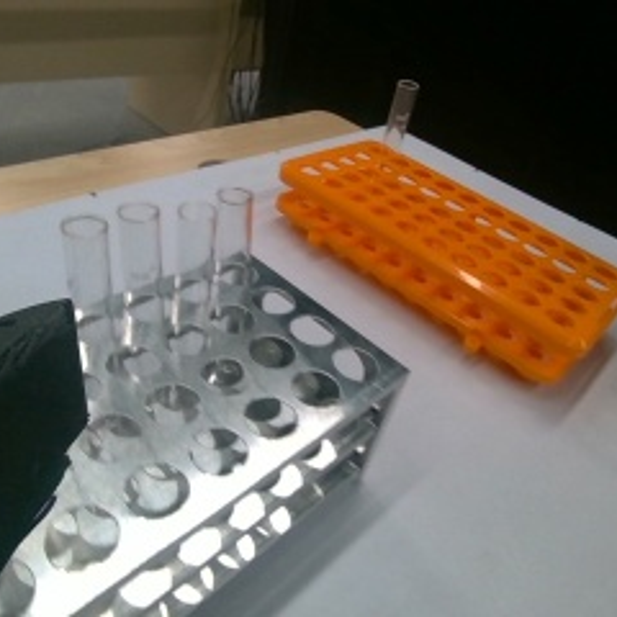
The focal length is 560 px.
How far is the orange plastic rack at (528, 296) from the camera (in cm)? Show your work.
Physical size ~ 23.9 cm
Opposite edges: (281, 168), (598, 338)
Size in the image = sqrt((598 - 281)**2 + (338 - 168)**2) = 360 px
Distance = focal length * physical size / size in the image = 560 * 23.9 / 360 = 37.2 cm
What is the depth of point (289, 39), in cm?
147.0
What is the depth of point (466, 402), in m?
0.33
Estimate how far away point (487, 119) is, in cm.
120.0
